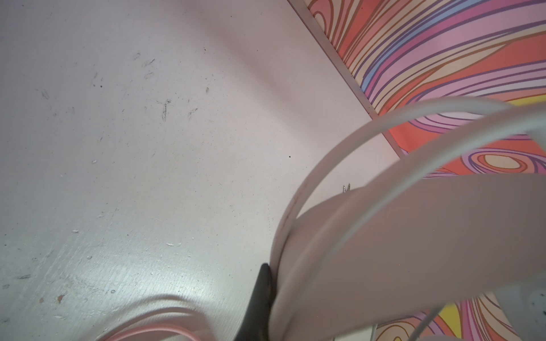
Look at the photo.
<question>What's the depth to point (169, 217)? Roughly is fine. Answer in a sentence.</question>
<answer>That's 23 cm.</answer>
<question>What's the range from the camera to point (308, 43)? Roughly is fine. Tell me briefly.</question>
<answer>Looks like 30 cm.</answer>
<question>I'd like the distance from the camera to point (154, 277). Roughly is fine. Tell me briefly.</question>
<answer>Maybe 23 cm.</answer>
<question>am i right that point (466, 80) is further from camera than point (155, 319)
Answer yes or no.</question>
<answer>Yes</answer>
<question>How far does the camera sit from point (248, 51)? Roughly is fine. Answer in a sentence.</question>
<answer>It's about 25 cm away.</answer>
<question>Camera-to-point (131, 322) range? Roughly is fine. Tell me briefly.</question>
<answer>22 cm, roughly.</answer>
